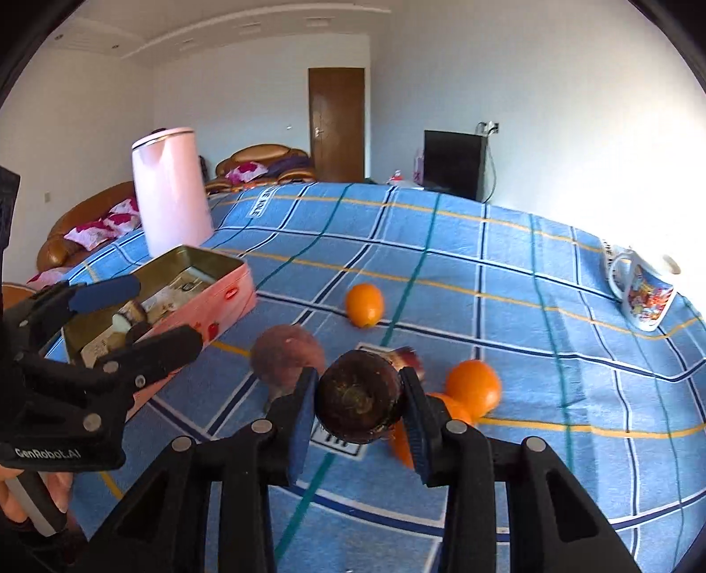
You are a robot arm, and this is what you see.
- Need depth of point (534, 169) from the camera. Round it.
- Estimated at 1.11 m.
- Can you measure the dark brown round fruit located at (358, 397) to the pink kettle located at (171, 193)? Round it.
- The distance is about 0.44 m.
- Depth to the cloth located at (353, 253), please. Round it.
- That's 0.36 m.
